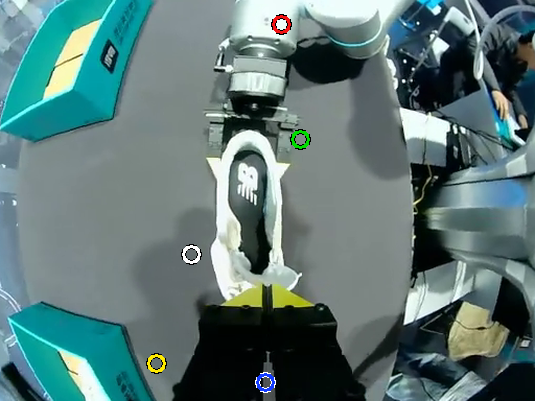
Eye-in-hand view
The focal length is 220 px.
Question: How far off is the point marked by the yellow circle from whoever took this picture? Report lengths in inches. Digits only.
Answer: 12.8

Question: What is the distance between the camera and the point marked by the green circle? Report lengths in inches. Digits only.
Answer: 14.9

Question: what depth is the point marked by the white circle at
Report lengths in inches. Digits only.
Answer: 13.7

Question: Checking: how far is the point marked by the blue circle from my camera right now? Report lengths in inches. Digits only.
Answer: 13.7

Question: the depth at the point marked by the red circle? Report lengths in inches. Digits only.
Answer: 8.6

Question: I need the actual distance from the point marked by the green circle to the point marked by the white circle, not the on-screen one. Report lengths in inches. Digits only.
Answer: 10.7

